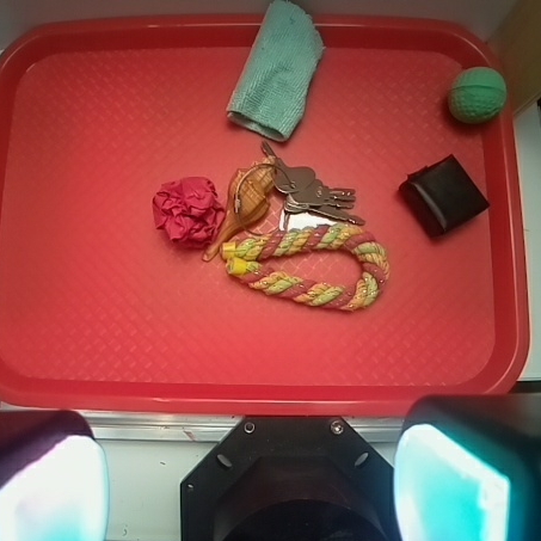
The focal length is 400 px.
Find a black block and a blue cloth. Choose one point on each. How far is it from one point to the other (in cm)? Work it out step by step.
Black block: pixel (446, 194), depth ≈ 26.9 cm
Blue cloth: pixel (277, 68), depth ≈ 28.7 cm
Gap across the image ≈ 15.1 cm
Depth gap = 28.7 - 26.9 = 1.8 cm
Straight-line distance = sqrt(gap across the image^2 + depth gap^2) = sqrt(15.1^2 + 1.8^2) = 15.2 cm
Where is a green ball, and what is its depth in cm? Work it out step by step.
Location: (477, 93)
Edge pixels: (448, 95), (505, 95)
Apparent size = 505 - 448 = 57 px
True size ≈ 3.9 cm
Depth = focal length * true size / apparent size = 400 * 3.9 / 57 = 27.4 cm
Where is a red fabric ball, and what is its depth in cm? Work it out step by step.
Location: (188, 209)
Edge pixels: (153, 212), (225, 212)
Apparent size = 225 - 153 = 72 px
True size ≈ 5.0 cm
Depth = focal length * true size / apparent size = 400 * 5.0 / 72 = 27.8 cm
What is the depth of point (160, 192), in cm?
27.4
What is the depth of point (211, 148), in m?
0.303
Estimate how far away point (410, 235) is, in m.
0.291
